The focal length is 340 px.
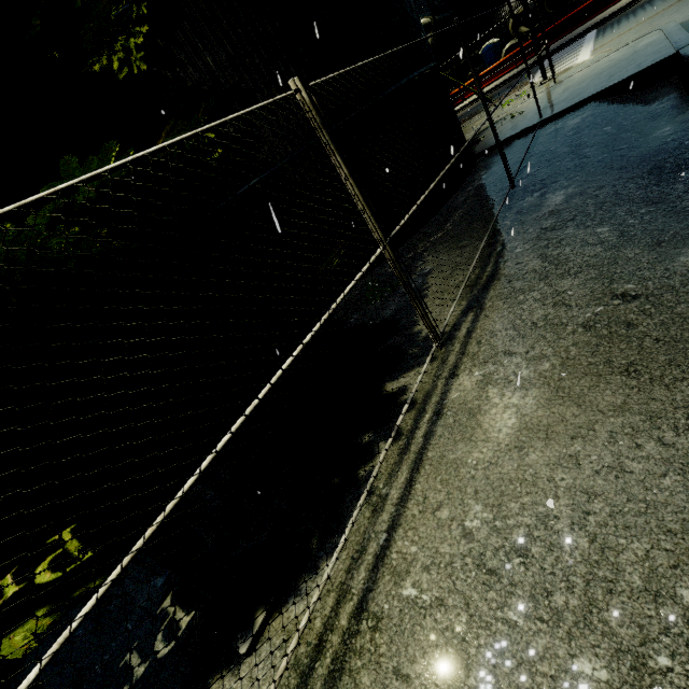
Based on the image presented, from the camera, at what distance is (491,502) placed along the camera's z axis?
8.36 ft

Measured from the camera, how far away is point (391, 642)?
2250mm

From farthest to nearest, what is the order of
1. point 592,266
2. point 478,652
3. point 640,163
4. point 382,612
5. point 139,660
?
point 640,163, point 592,266, point 139,660, point 382,612, point 478,652

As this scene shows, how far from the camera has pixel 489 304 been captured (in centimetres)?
448

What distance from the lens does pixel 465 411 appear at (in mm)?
3307

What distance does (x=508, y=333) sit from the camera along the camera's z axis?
3.84 meters

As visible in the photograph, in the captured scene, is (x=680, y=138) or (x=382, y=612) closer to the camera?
(x=382, y=612)

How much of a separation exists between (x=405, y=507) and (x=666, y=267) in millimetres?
3558

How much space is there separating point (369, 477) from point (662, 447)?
2222mm

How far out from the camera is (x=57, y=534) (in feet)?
9.50

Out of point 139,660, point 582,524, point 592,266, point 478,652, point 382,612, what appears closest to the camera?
point 478,652

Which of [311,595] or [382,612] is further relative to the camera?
[311,595]

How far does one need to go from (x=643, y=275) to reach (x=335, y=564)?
4.11 meters

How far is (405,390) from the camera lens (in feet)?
13.3

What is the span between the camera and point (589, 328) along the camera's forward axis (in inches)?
131

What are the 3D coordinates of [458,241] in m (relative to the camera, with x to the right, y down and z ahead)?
(2.21, -2.00, 6.70)

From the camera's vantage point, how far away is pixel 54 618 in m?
2.11

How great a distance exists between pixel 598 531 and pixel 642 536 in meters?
0.22

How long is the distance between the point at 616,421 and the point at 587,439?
256 millimetres

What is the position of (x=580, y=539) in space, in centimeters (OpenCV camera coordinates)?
(148, 122, 216)

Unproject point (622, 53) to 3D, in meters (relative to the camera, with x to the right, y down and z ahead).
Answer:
(8.82, -9.23, 10.91)

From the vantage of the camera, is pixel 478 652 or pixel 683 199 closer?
pixel 478 652

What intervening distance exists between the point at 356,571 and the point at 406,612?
1.59ft
